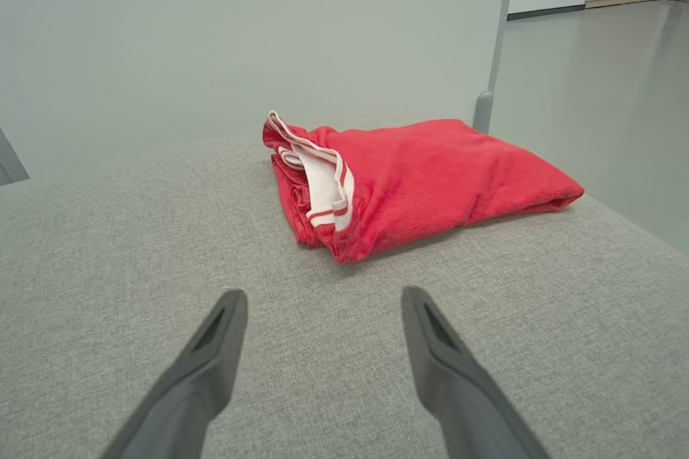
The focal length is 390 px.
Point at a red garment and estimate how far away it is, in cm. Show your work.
Position in the image: (440, 179)
Endpoints: (278, 185), (576, 198)
Span in the image = √((576 - 278)² + (198 - 185)²) = 298 px
Actual span ≈ 22.6 cm
Distance = focal length × actual span / span in the image = 390 × 22.6 / 298 = 29.6 cm
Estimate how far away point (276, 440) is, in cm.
17.7
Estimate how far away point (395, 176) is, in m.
0.27
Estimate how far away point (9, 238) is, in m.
0.30
